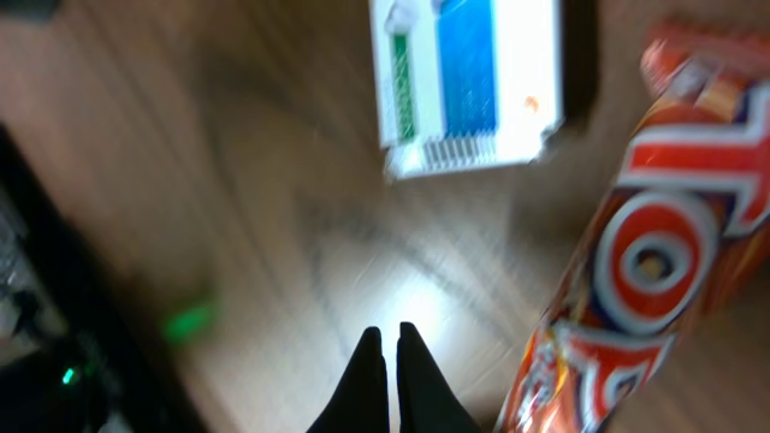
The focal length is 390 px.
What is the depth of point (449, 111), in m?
0.10
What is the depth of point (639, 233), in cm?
8.2
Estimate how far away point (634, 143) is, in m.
0.09
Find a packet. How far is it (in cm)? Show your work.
Location: (675, 244)
Edge pixels: (593, 219), (744, 279)
Span in pixels = sqrt((744 - 593)^2 + (279 - 219)^2) = 162 px
True span ≈ 3.6 cm
Depth = focal length * true span / span in pixels = 390 * 3.6 / 162 = 8.7 cm
